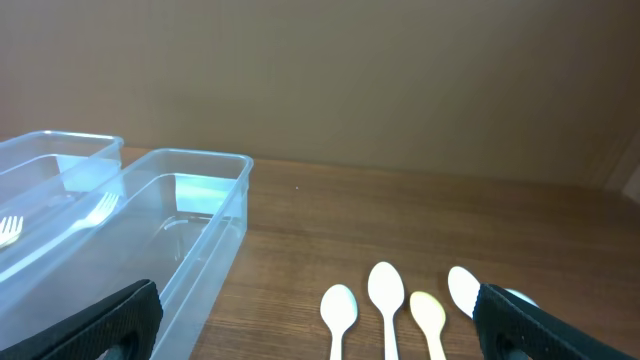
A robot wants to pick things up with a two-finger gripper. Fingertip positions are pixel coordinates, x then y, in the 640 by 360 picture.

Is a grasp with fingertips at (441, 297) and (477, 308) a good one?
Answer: Yes

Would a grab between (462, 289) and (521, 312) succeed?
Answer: No

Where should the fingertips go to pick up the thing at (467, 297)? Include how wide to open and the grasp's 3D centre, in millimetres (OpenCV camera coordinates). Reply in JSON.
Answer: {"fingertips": [[434, 283], [482, 303]], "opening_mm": 49, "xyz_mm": [151, 122, 345]}

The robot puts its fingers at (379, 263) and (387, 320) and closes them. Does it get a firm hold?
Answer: No

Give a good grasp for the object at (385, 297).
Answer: [[346, 284], [423, 298]]

